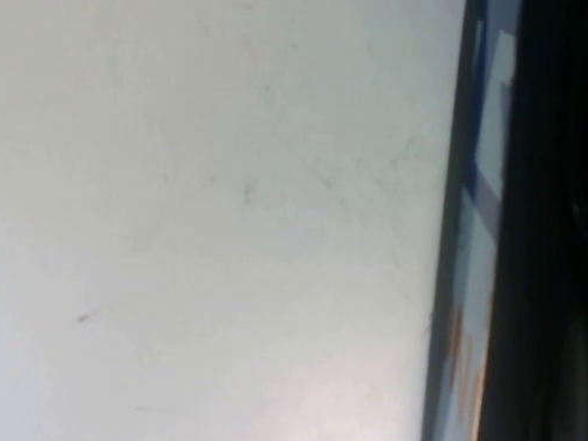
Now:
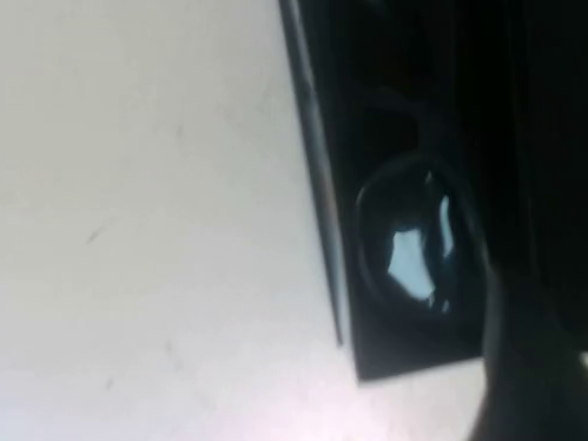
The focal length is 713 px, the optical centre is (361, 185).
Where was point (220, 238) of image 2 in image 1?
[273, 359]
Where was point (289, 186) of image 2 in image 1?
[396, 307]
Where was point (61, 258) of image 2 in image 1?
[32, 337]
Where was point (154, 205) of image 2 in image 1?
[184, 291]
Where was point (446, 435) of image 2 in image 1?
out of view
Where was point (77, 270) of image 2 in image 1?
[51, 358]
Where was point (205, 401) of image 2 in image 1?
out of view
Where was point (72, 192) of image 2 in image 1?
[63, 247]
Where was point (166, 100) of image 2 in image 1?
[235, 139]
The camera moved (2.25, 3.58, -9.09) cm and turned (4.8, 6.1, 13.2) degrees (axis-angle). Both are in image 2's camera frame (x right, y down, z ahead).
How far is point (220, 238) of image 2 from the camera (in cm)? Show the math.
Match in image 1: (273, 359)
Lens distortion: small
With the camera's turn undone = (273, 359) rotated by (-4.8, -6.1, -13.2) degrees = (243, 452)
Shift in y = 452 - 238 = 214 px
Pixels from centre = 452 - 185 = 267 px
Depth = (focal length * move down - pixels from centre * move ahead) / shift = (713 * 3.58 - 267 * (-9.09)) / 214 = (2552.54 - (-2427.03)) / 214 = 4979.57 / 214 = 23.3 cm
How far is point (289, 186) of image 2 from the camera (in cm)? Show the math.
Match in image 1: (396, 307)
Lens distortion: small
With the camera's turn undone = (396, 307) rotated by (-4.8, -6.1, -13.2) degrees = (355, 366)
Shift in y = 366 - 186 = 180 px
Pixels from centre = 366 - 185 = 181 px
Depth = (focal length * move down - pixels from centre * move ahead) / shift = (713 * 3.58 - 181 * (-9.09)) / 180 = (2552.54 - (-1645.29)) / 180 = 4197.83 / 180 = 23.3 cm
